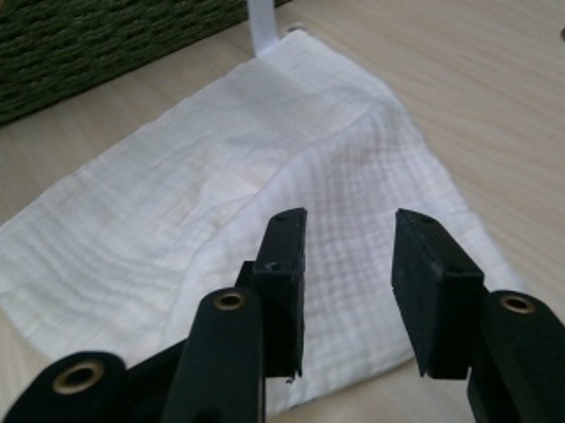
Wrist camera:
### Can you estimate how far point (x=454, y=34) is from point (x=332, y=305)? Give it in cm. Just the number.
26.9

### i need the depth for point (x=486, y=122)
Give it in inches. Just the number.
10.1

